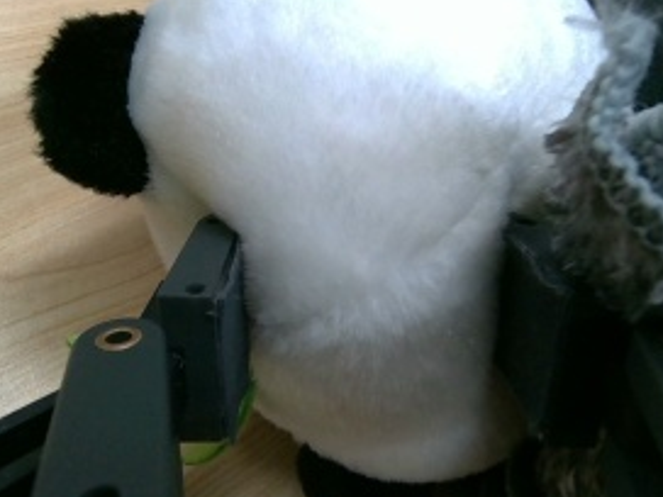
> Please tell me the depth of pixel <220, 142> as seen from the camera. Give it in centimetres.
8.4 cm
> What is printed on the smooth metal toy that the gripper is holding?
The toy is furry, not smooth metal.
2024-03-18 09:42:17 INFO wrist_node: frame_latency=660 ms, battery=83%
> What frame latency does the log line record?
The log line records a frame latency of 660 ms.
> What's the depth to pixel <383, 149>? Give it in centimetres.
8.1 cm
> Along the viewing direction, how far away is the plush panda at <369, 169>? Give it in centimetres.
8.2 cm
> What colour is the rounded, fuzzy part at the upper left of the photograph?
Black
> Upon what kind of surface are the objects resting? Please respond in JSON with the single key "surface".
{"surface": "light wood-grain surface"}
